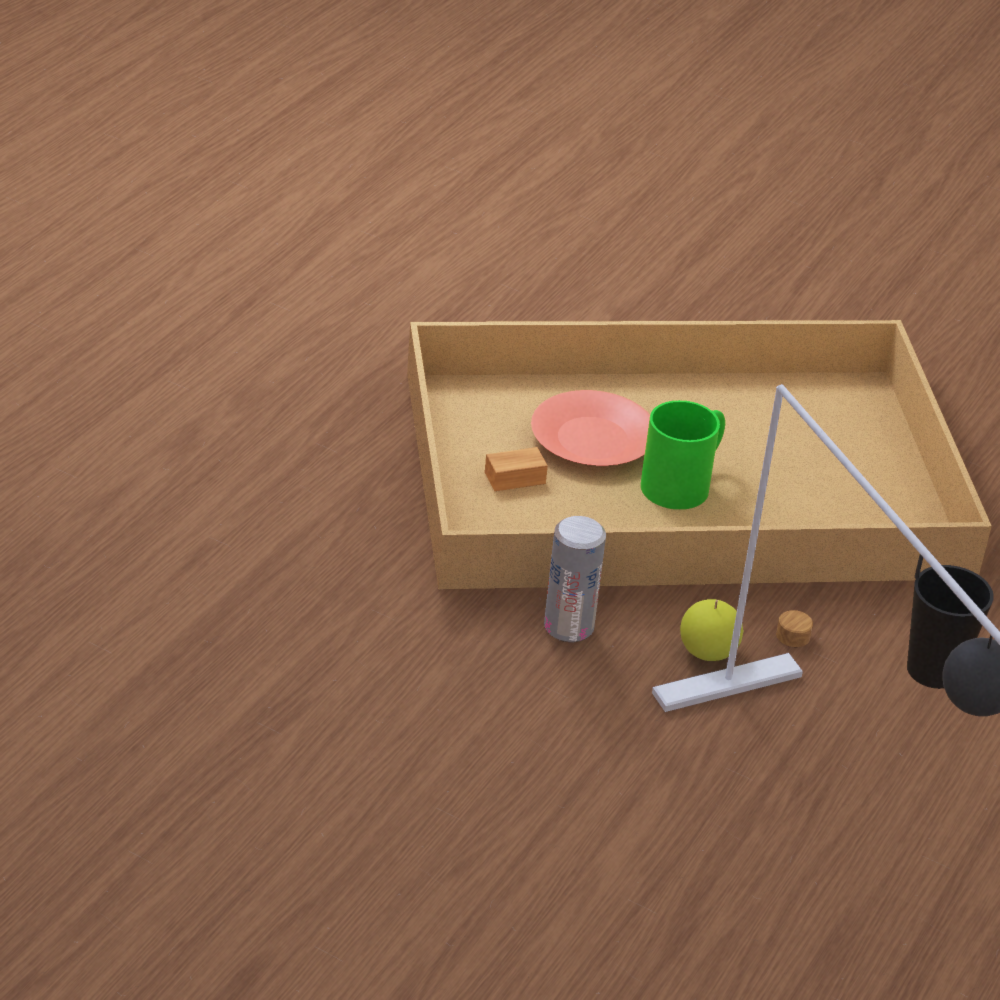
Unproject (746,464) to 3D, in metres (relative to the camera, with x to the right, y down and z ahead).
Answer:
(0.286, -0.041, 2.734)

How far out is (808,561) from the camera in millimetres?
2558

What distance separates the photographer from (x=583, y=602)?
2.43m

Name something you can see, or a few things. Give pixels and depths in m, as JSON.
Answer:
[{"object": "can", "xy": [574, 578], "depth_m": 2.411}, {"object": "cup", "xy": [942, 621], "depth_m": 2.012}]

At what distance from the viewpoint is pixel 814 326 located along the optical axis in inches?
112.18

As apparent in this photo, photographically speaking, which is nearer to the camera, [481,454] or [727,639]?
[727,639]

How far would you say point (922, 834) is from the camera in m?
2.29

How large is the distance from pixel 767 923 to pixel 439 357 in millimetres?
906

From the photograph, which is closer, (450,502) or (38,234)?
(450,502)

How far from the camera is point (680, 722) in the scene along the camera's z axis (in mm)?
2385

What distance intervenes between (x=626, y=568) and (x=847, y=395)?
47.7 centimetres

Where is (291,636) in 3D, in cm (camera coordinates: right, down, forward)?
(-21.7, 14.2, 244.5)

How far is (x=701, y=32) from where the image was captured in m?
3.60

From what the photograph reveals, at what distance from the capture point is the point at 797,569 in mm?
2563

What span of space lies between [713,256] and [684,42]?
60.7 centimetres

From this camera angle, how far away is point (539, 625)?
2.49 metres

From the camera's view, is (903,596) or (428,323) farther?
(428,323)

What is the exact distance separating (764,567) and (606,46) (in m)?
1.25
